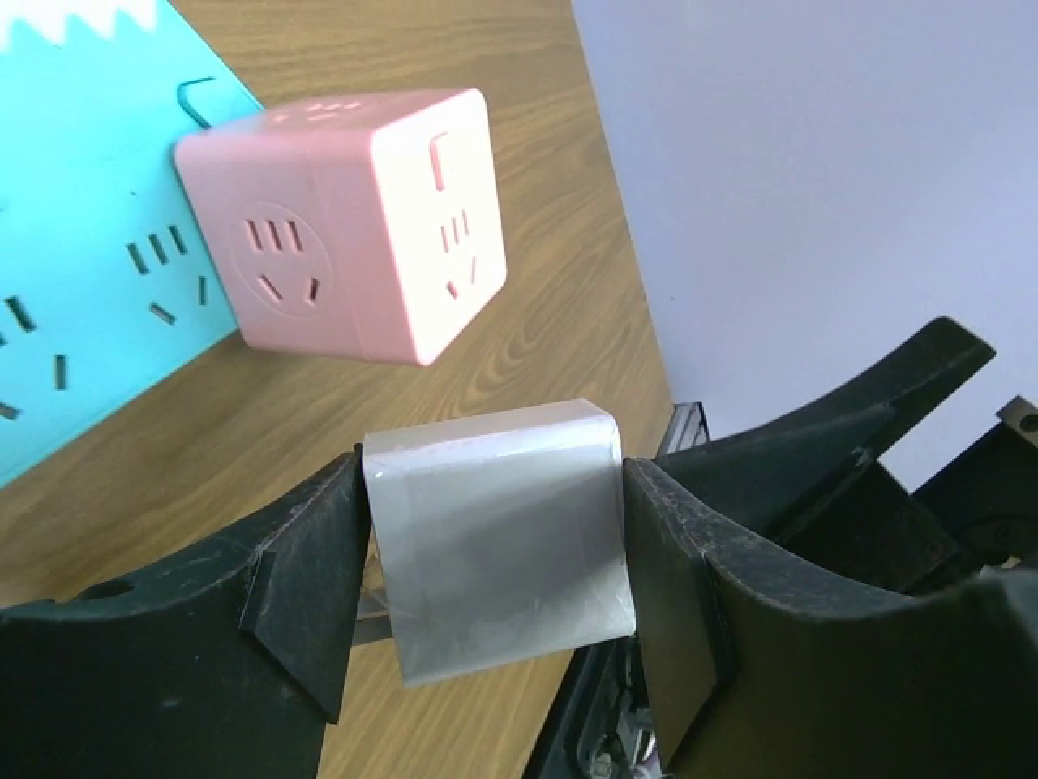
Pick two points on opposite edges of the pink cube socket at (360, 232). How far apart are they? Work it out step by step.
Actual size: about 8.0 cm
Edges: (211, 251), (499, 216)
Size in pixels = sqrt((499 - 211)^2 + (251 - 216)^2) = 290 px
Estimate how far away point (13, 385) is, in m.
0.13
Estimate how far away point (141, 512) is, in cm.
17.8
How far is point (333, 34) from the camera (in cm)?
26.5
